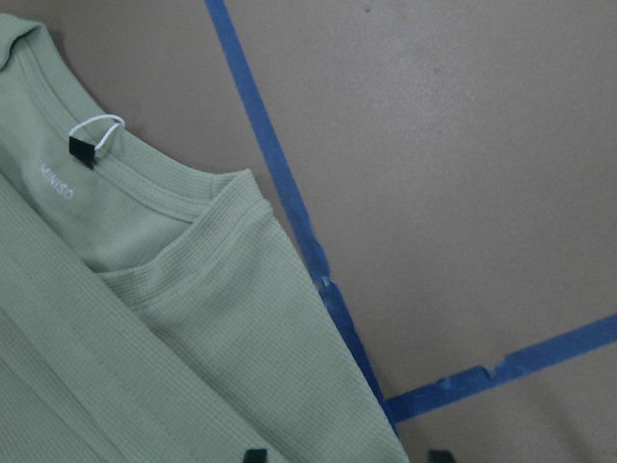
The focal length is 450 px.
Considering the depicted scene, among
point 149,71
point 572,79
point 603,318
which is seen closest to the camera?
point 603,318

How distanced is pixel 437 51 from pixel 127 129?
16.4cm

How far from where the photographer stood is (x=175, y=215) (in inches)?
8.57

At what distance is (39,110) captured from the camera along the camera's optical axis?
0.248 metres

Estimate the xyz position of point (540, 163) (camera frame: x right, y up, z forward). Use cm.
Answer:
(10.2, 3.0, 19.8)

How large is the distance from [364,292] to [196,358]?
0.080 meters

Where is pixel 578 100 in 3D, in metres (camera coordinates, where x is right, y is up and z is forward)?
(0.122, 0.059, 0.202)

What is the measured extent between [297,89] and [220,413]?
0.514 feet

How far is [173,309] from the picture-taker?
0.673 feet

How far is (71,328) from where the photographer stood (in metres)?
0.211

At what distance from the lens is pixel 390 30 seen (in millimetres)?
226

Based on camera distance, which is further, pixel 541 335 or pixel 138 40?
pixel 138 40

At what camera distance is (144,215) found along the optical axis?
0.724ft

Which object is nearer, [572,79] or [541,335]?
[541,335]

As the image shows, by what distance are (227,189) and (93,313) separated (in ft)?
0.284

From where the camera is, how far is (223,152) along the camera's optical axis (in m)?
0.223

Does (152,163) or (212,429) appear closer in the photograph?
(212,429)

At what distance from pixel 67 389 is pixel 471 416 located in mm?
177

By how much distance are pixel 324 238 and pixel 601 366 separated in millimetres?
122

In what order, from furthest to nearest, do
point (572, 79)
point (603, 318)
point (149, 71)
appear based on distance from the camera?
point (149, 71) → point (572, 79) → point (603, 318)

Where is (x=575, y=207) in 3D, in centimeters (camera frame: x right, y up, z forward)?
(11.3, 0.9, 19.0)

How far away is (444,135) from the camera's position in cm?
20.8

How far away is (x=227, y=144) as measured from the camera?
0.224 metres
